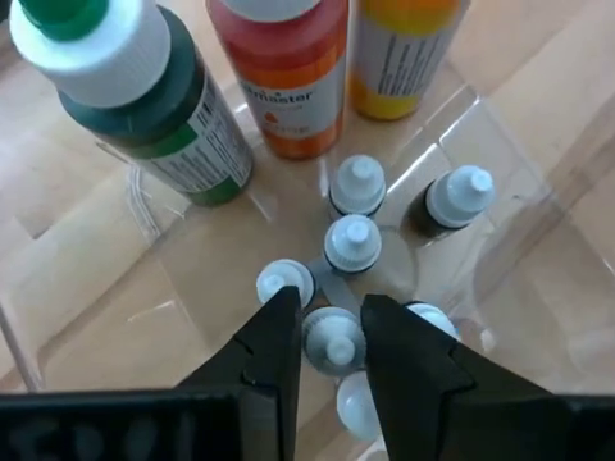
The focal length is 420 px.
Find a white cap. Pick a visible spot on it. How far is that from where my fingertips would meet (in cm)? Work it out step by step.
Where the fingertips would meet: at (336, 307), depth ~ 11.0 cm
White cap: at (461, 192), depth ~ 12.3 cm
Forward = object depth - fingertip depth = 12.3 - 11.0 = 1.3 cm
Right of the fingertips ~ 3.8 cm
Down from the fingertips ~ -3.1 cm
Distance = sqrt(forward**2 + right**2 + down**2) = sqrt(1.3**2 + 3.8**2 + (-3.1)**2) = 5.1 cm
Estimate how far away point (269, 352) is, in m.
0.07
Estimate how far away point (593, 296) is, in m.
0.16
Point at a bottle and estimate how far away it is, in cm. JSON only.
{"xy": [110, 46], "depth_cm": 7.6}
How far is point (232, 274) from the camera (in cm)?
16.8
